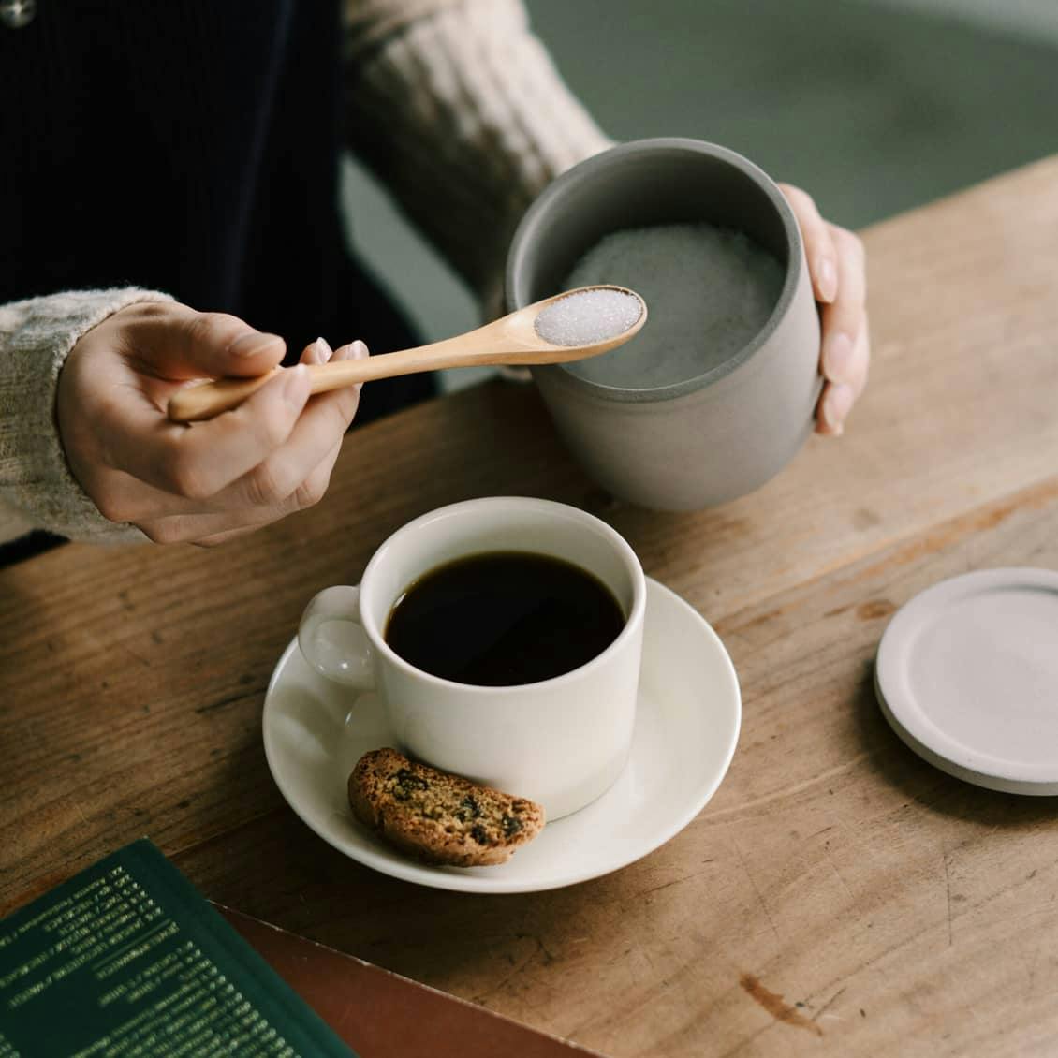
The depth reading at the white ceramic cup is 53.2 cm.
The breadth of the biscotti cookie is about 2.7 cm.
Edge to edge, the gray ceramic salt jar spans 9.7 cm.
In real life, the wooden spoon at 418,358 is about 14.9 cm long.
